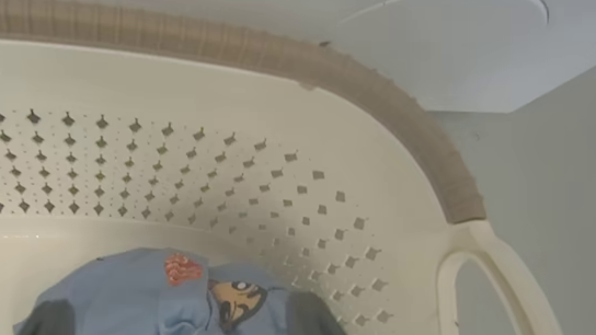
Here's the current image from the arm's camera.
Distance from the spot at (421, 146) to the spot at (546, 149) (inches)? 9.4 inches.
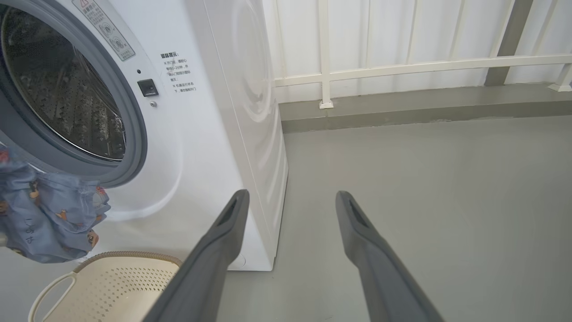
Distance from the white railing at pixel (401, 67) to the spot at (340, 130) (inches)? 14.8 inches.
